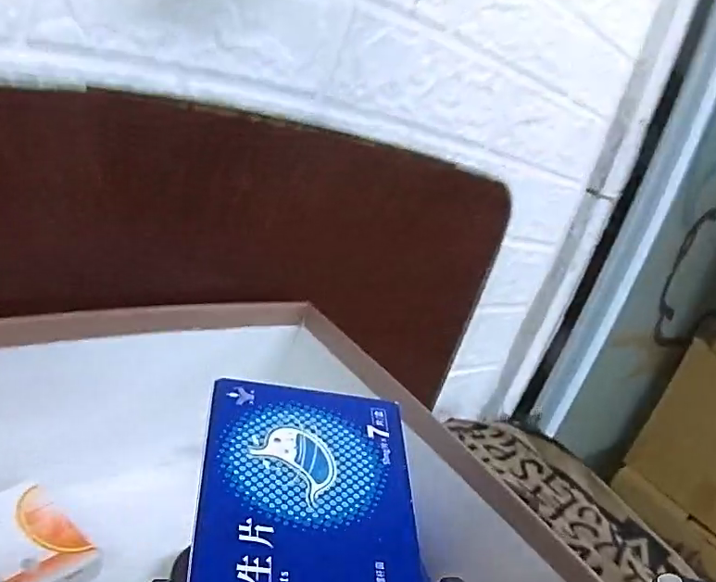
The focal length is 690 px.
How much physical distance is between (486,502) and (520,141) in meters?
0.370

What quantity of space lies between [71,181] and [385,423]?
0.211 meters

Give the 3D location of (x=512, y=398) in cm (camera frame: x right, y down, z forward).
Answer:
(18.7, 12.6, 81.5)

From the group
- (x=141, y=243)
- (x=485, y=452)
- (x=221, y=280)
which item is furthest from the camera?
(x=485, y=452)

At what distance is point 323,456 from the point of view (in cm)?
16.5

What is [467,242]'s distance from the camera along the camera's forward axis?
533mm

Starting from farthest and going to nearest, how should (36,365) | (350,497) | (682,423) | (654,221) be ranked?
(682,423) > (654,221) > (36,365) > (350,497)

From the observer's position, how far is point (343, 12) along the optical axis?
41.3cm

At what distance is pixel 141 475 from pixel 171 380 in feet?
0.225

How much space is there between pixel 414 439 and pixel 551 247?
42.4 centimetres

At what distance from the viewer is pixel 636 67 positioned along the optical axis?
68.4cm

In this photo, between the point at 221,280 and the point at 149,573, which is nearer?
the point at 149,573

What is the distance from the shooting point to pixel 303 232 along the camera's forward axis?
0.422 m

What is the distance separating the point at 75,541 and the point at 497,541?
218 mm

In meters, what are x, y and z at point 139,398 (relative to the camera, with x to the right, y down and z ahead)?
(-0.125, 0.059, 0.380)

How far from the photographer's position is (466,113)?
53.6 centimetres

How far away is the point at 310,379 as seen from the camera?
1.408 feet

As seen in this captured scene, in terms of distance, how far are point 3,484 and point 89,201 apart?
0.162 m

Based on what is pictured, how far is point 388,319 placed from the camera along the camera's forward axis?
1.680ft

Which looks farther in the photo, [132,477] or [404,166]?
[404,166]

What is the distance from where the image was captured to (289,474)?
15.8 cm

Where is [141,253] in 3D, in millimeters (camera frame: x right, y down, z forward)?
(-112, -22, 351)

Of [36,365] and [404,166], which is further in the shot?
[404,166]
